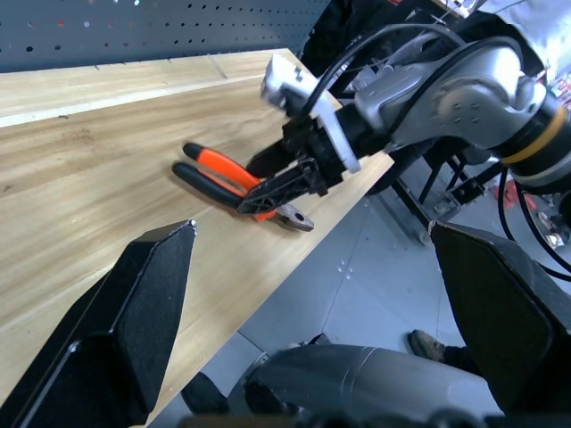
The point at x=117, y=355 lies at roughly 6 centimeters from the camera.
By my estimate, the point at x=430, y=372 is 36 centimeters from the camera.
Along the camera's viewing axis, the point at x=162, y=197 is 30 centimeters out.
The image puts the point at x=533, y=333 at a depth of 6 centimeters.
Along the camera's viewing axis, the point at x=434, y=103 is 26 centimeters out.
